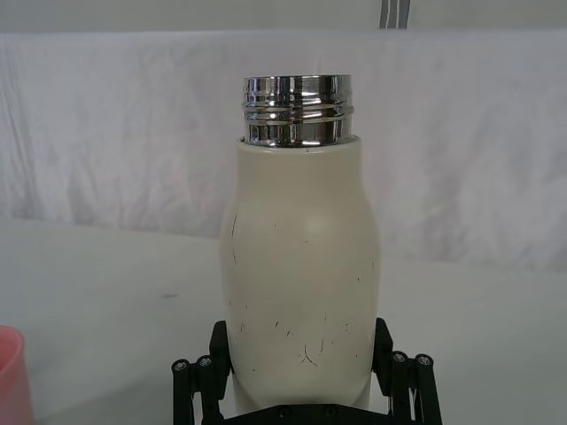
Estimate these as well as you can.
straight-line distance pixel [398, 81] to pixel [152, 262] (cm) = 42.2
pixel [168, 258] range from camera (cm) = 49.0
pixel [234, 37] observed depth (cm) = 50.6
pixel [543, 17] depth (cm) = 60.8
measured depth of pixel [458, 168] (cm) = 50.4
pixel [398, 81] depth estimate (cm) = 48.3
nearer the camera, pixel [198, 311] or pixel [152, 262] = pixel [198, 311]
